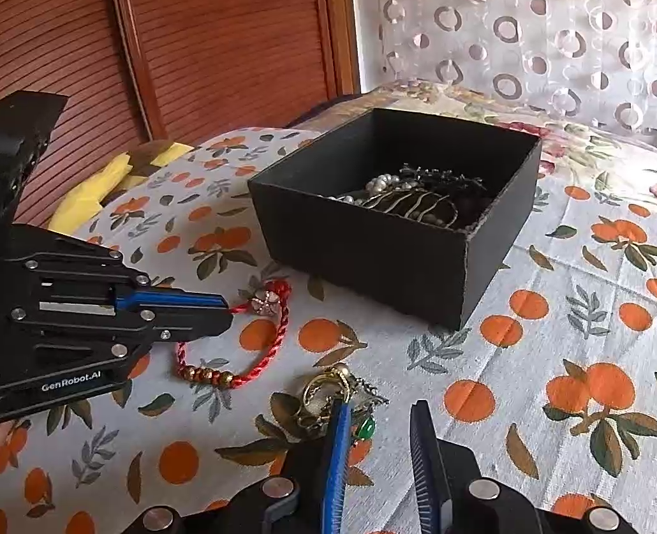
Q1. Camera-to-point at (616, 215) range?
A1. Roughly 9.0 inches from the viewpoint.

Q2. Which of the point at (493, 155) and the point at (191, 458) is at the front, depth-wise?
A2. The point at (191, 458) sits closer.

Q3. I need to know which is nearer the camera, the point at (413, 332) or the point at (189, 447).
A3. the point at (189, 447)

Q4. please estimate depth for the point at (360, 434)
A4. Its depth is about 5.4 inches.

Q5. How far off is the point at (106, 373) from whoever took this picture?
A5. Looks like 5.4 inches.

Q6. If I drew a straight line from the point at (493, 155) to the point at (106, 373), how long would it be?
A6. About 9.7 inches.

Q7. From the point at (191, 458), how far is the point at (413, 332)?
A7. roughly 4.7 inches

